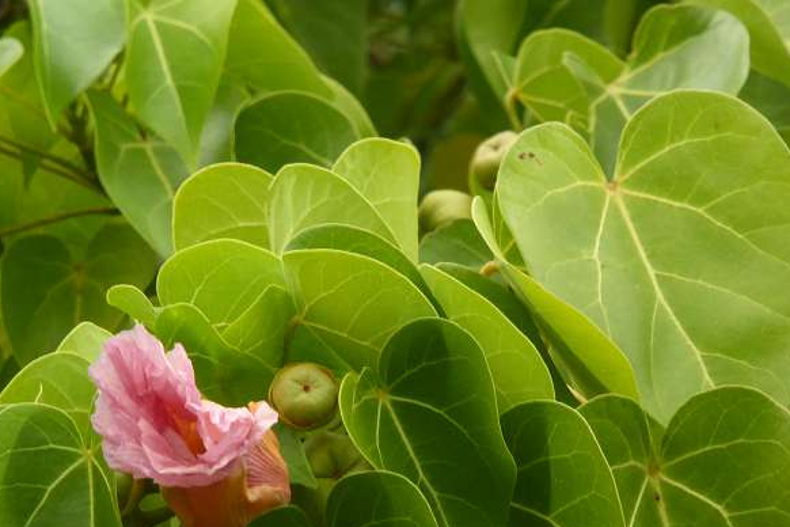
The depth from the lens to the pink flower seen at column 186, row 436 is 70 cm.
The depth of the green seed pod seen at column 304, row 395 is 75 cm.
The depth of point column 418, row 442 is 75 cm.
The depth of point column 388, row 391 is 75 cm.
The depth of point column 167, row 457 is 69 cm.
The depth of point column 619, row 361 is 77 cm.
